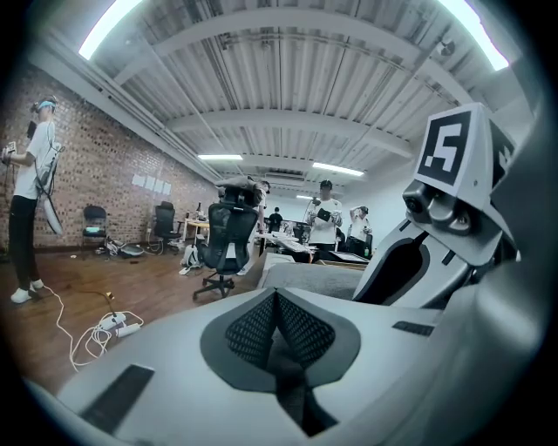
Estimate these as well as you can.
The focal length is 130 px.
Euclidean the office chair located at (228, 245)–point (257, 197): 0.56 m
distance from point (383, 168) to point (370, 173): 0.57 m
depth of the office chair located at (228, 245): 1.25 m
